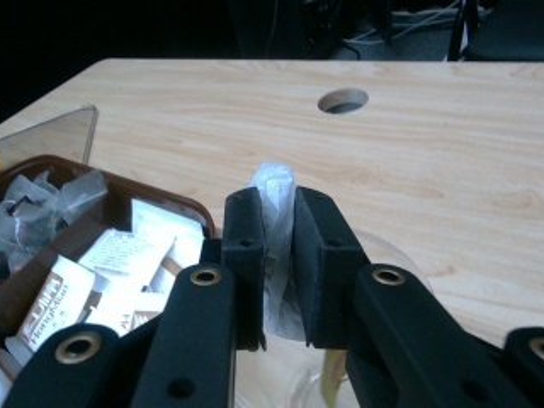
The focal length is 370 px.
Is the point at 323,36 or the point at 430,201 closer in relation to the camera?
the point at 430,201

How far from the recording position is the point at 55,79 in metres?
1.04

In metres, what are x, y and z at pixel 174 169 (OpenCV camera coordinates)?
(-0.098, -0.035, 0.363)

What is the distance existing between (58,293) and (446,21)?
2072mm

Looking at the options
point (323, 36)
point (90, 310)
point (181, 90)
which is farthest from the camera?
point (323, 36)

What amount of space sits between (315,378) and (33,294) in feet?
0.61

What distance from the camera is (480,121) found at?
0.31m

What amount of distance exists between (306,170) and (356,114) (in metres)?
0.09

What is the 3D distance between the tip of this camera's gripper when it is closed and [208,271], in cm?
4.2

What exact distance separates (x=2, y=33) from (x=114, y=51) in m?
0.35

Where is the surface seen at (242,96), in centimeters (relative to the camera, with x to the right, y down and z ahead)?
(-3.7, -13.1, 44.5)

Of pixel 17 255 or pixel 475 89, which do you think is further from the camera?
pixel 475 89

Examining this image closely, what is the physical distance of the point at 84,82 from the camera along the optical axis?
641 mm

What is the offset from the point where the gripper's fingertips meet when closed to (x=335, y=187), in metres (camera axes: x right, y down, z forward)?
(0.050, -0.019, 0.179)

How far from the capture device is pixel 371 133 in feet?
1.09

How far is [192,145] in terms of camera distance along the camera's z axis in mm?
386

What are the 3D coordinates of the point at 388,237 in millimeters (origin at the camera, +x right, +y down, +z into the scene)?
(75, 21, 247)

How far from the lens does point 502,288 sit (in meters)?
0.21

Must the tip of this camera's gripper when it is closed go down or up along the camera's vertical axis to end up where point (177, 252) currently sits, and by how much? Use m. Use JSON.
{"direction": "down", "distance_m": 0.024}

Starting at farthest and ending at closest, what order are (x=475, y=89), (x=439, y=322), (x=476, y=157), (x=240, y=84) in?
(x=240, y=84)
(x=475, y=89)
(x=476, y=157)
(x=439, y=322)

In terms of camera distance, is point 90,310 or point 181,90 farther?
point 181,90

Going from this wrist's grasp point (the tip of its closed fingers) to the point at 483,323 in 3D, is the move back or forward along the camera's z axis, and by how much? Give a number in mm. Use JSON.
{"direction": "forward", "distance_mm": 83}

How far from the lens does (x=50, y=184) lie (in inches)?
11.92

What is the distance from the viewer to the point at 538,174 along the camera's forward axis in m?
0.26

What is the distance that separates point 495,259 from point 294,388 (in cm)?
13.4

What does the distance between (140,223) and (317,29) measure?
1.75 meters

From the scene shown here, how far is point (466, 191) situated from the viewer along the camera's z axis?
0.26 m
